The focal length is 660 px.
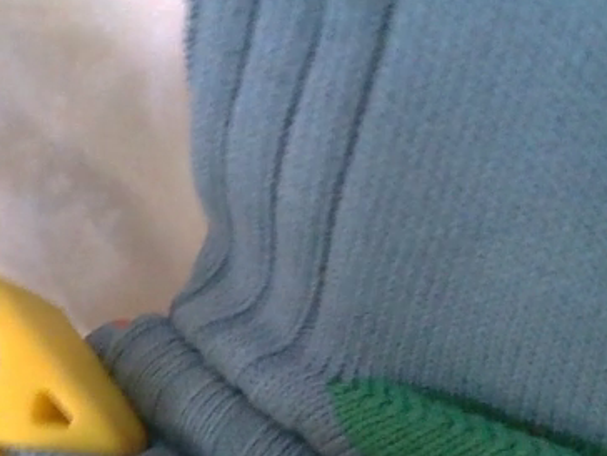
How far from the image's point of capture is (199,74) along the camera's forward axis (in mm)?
112

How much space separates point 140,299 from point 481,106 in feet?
0.279

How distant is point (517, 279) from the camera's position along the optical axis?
8.6cm

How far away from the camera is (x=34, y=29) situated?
14.7cm

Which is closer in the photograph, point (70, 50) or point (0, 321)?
point (0, 321)

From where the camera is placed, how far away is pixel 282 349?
101 mm

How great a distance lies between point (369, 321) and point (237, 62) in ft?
0.151

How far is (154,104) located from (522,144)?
0.238 ft

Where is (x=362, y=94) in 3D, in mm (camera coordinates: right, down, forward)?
(8, -18, 94)

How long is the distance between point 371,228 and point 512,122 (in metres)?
0.023

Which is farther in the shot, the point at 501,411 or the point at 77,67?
the point at 77,67

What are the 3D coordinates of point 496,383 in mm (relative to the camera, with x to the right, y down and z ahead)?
(26, 21, 86)

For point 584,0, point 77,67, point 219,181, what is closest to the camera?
point 584,0

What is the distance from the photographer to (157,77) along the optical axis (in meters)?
0.127

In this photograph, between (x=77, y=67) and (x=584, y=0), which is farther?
(x=77, y=67)

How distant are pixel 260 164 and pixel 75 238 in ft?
0.221

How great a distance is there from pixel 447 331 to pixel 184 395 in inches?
1.68

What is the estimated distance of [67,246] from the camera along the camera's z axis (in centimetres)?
15.3

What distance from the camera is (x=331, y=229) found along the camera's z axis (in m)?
0.097

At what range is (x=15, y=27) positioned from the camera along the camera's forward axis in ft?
0.495

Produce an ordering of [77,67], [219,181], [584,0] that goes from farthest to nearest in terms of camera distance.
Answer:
[77,67] > [219,181] > [584,0]

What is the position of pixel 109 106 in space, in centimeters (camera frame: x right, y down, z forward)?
(-4.0, -2.5, 13.6)

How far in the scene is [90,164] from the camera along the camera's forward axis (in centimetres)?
14.3
